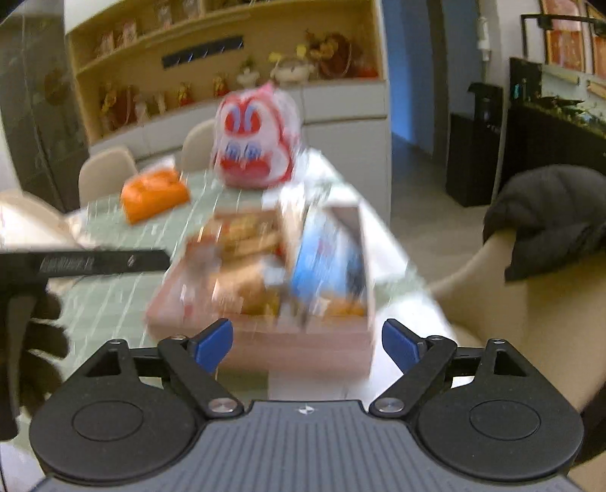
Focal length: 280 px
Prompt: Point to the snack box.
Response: [265, 337]

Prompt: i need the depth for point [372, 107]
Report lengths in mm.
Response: 1221

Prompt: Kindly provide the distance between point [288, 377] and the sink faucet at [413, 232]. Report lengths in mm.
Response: sink faucet not found

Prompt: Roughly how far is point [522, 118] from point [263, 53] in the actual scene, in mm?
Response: 1680

